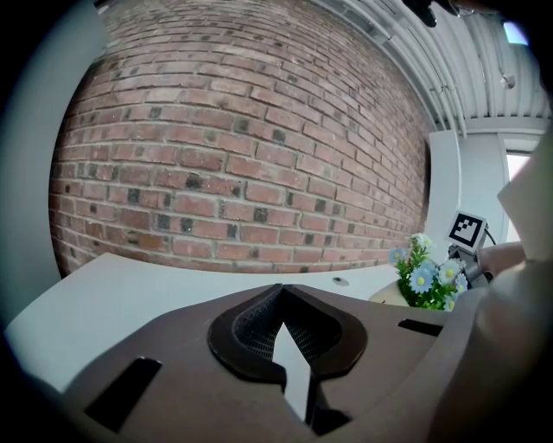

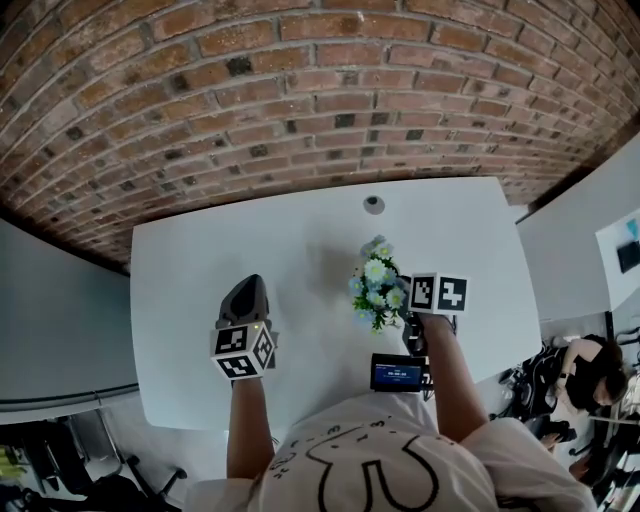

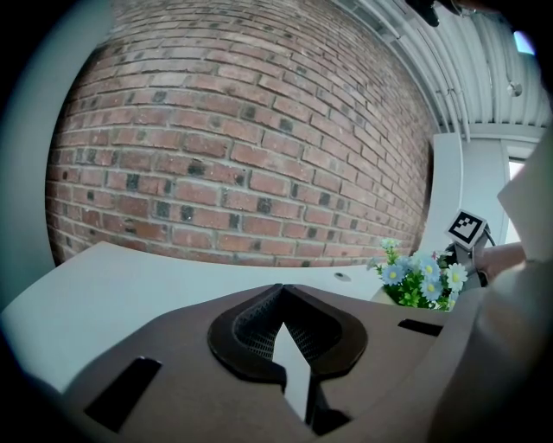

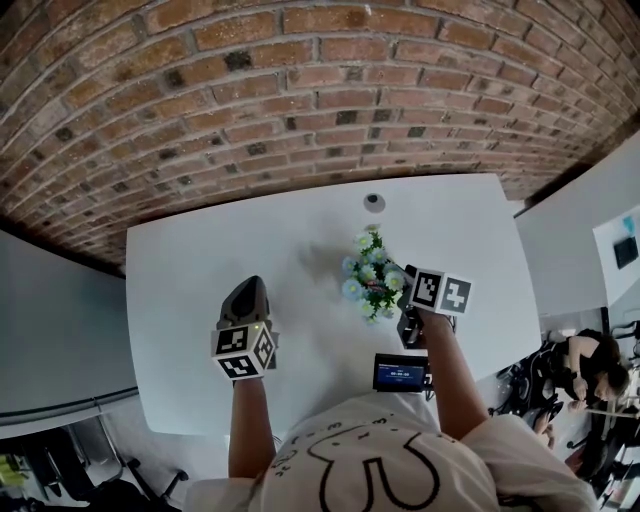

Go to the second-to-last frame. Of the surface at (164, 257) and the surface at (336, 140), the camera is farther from the surface at (336, 140).
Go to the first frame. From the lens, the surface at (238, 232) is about 35cm away.
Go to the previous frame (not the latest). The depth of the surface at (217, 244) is 33cm.
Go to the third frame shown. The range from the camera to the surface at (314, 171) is 38cm.
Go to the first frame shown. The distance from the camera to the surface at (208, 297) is 23cm.
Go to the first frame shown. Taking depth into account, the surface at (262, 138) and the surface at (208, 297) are 41cm apart.
